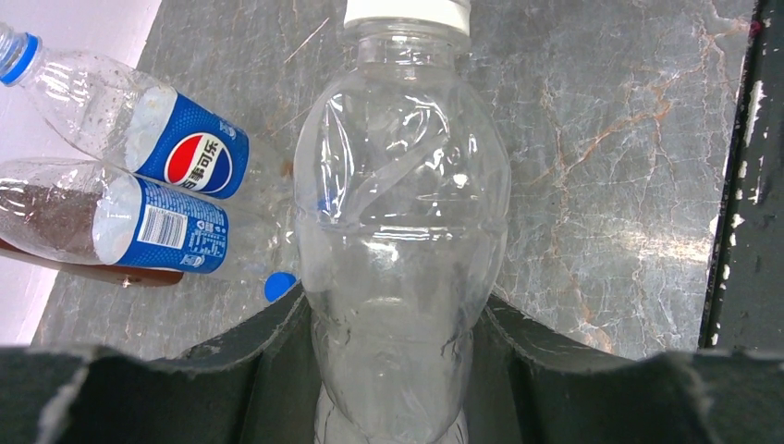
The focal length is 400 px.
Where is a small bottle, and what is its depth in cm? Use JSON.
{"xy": [116, 111], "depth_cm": 25.1}
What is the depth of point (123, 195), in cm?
25.8
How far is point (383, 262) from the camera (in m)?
0.09
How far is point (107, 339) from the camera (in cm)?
46.3
